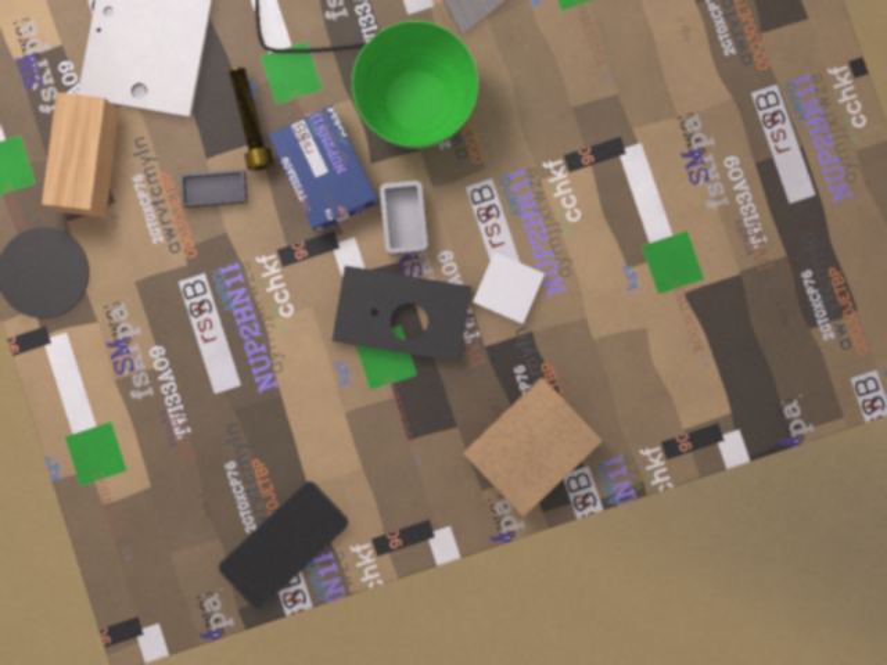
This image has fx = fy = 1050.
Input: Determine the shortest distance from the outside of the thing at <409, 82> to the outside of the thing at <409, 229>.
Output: 4 centimetres.
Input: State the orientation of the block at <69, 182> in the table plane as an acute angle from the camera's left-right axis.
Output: 83 degrees.
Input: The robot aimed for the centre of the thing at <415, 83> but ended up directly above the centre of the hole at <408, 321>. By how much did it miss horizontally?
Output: 25 centimetres.
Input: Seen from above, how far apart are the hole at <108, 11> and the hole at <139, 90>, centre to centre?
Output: 10 centimetres.
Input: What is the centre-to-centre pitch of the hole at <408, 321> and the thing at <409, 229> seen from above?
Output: 11 centimetres.
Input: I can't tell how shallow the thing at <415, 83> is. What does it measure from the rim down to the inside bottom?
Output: 7 centimetres.
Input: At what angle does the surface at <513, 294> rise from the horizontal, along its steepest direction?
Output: 0 degrees.
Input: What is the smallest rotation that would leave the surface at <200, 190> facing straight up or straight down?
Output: 0 degrees.
